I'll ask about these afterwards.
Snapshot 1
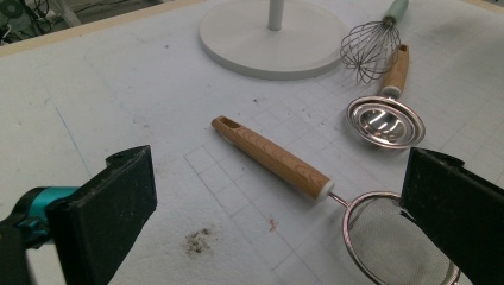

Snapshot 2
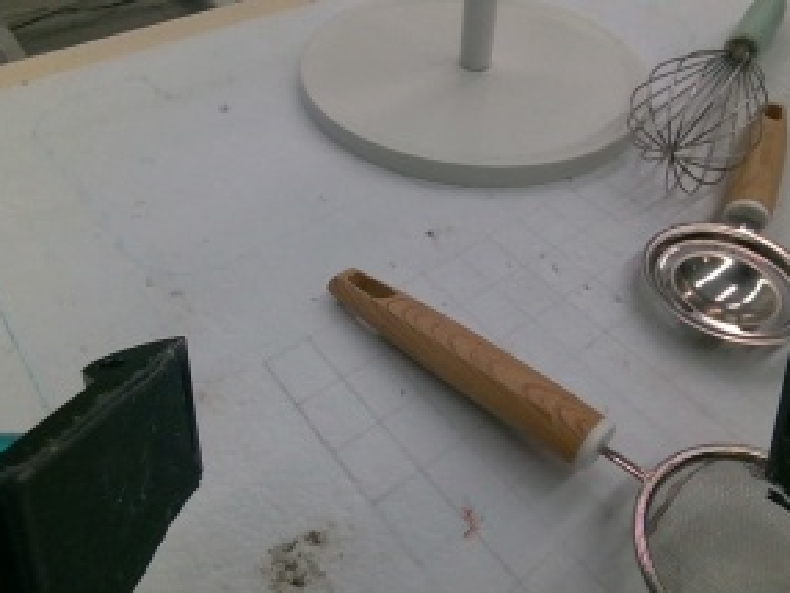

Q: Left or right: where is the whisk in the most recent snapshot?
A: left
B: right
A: B: right
